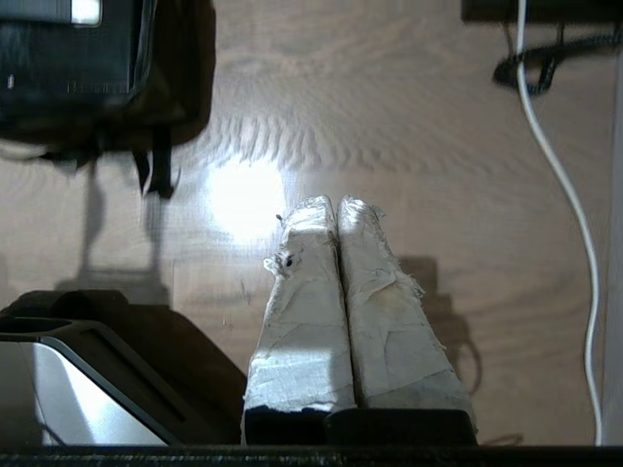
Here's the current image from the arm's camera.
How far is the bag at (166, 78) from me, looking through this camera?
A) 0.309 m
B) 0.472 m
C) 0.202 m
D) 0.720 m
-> B)
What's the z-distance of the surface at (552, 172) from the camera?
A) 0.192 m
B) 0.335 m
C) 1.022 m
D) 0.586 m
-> D)
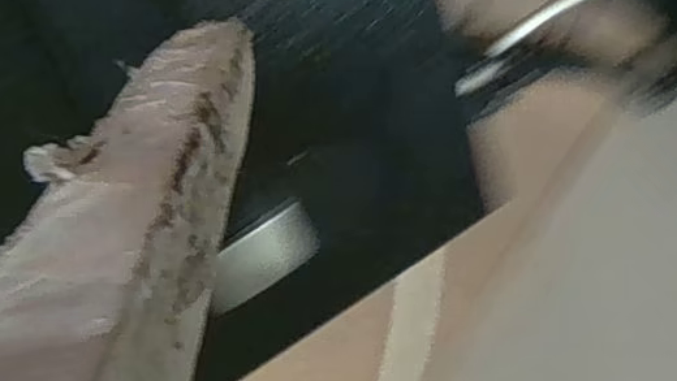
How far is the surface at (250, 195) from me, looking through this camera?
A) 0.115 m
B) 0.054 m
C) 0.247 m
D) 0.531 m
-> C)
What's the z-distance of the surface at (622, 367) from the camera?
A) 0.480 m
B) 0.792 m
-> A)
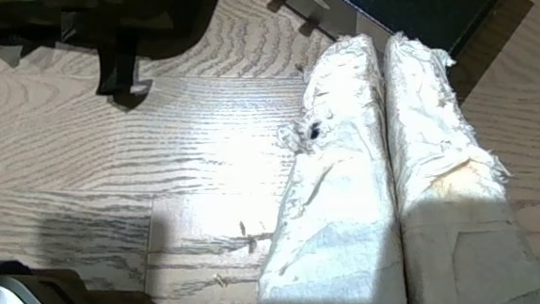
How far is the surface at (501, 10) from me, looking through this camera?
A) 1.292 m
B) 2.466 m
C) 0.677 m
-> C)
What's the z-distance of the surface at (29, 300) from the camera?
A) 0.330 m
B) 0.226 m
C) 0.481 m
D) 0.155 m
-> C)
